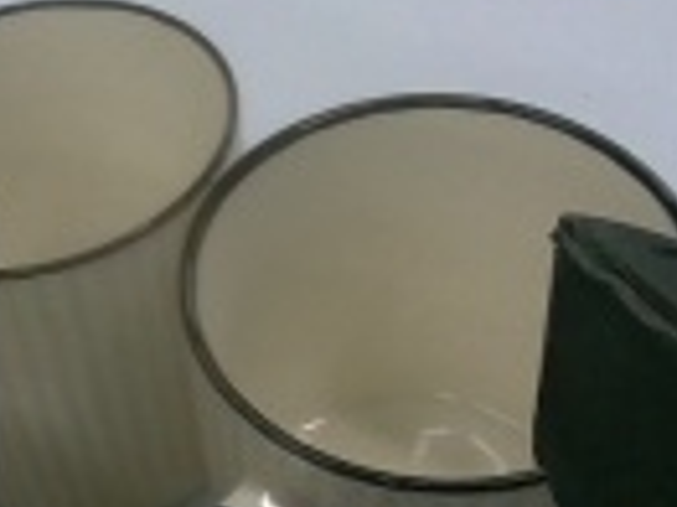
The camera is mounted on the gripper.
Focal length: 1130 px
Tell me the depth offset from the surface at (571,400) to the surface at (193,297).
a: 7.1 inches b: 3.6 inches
b: 3.6 inches
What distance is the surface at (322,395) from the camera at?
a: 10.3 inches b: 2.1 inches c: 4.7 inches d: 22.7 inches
a: 10.3 inches
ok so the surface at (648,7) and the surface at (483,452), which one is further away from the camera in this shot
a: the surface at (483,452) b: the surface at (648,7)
b: the surface at (648,7)
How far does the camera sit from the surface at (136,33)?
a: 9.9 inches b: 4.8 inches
a: 9.9 inches
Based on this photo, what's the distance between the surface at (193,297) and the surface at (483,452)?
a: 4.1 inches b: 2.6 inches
a: 4.1 inches
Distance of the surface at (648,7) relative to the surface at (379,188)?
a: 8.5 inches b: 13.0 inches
a: 8.5 inches
